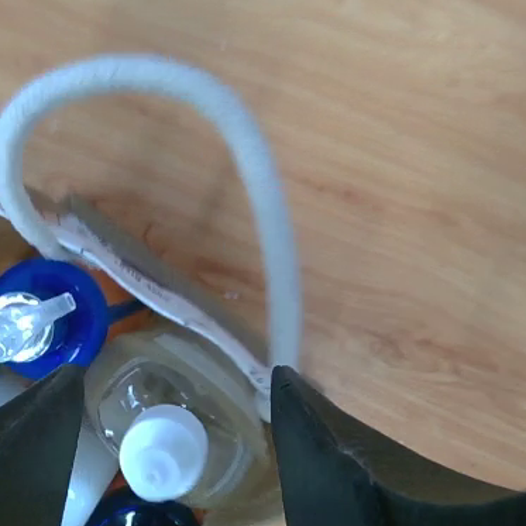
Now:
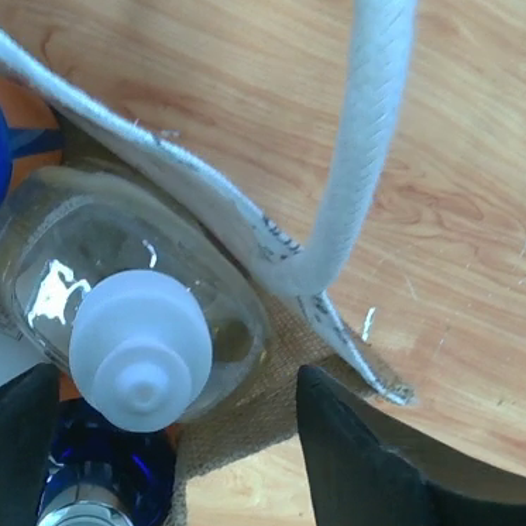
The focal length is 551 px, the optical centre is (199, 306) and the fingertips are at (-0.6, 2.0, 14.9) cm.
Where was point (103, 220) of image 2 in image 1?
[153, 372]
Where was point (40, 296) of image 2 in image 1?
[114, 416]
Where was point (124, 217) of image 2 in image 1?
[166, 371]
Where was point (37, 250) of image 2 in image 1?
[113, 387]
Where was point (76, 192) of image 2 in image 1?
[138, 354]
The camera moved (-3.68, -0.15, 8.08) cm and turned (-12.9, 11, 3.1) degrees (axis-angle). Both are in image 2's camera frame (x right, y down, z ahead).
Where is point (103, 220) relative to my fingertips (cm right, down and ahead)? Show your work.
Same point in image 1: (153, 372)
Lens distortion: small
Corrected for the turn = (153, 372) rotated by (12.9, -11, -3.1) degrees = (44, 253)
Shift in x = 44 - 103 = -59 px
Pixels from centre = 44 - 199 = -155 px
Depth = (focal length * move right - pixels from centre * move ahead) / shift = (551 * (-3.68) - (-155) * 8.08) / (-59) = (-2027.68 - (-1252.4)) / (-59) = -775.28 / (-59) = 13.1 cm
Right of the camera = (x - centre x) * depth / focal length = (103 - 199) * 13.1 / 551 = -2.3 cm
Down from the camera = (y - centre y) * depth / focal length = (220 - 306) * 13.1 / 551 = -2.0 cm
Offset = (right, down, depth) - fingertips = (-2.3, -2.0, 13.1) - (-0.6, 2.0, 14.9) = (-1.7, -4.0, -1.8) cm
If I closed now, would that point be between the fingertips? no
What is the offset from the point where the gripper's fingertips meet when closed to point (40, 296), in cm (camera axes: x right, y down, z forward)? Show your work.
Same point in image 1: (114, 416)
Lens distortion: small
Corrected for the turn = (114, 416) rotated by (12.9, -11, -3.1) degrees = (7, 300)
Shift in x = 7 - 40 = -33 px
Pixels from centre = 7 - 199 = -192 px
Depth = (focal length * move right - pixels from centre * move ahead) / shift = (551 * (-3.68) - (-192) * 8.08) / (-33) = (-2027.68 - (-1551.36)) / (-33) = -476.32 / (-33) = 14.4 cm
Right of the camera = (x - centre x) * depth / focal length = (40 - 199) * 14.4 / 551 = -4.2 cm
Down from the camera = (y - centre y) * depth / focal length = (296 - 306) * 14.4 / 551 = -0.3 cm
Offset = (right, down, depth) - fingertips = (-4.2, -0.3, 14.4) - (-0.6, 2.0, 14.9) = (-3.6, -2.3, -0.5) cm
If I closed now, would that point be between the fingertips? maybe
